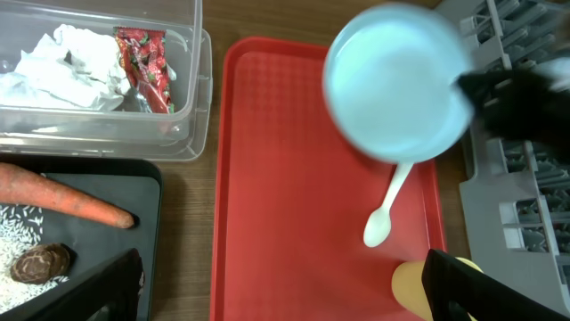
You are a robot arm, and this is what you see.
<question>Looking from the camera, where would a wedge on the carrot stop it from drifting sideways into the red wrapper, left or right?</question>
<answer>right</answer>
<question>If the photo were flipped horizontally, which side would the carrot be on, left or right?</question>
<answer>right</answer>
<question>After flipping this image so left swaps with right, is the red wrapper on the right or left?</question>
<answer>right</answer>
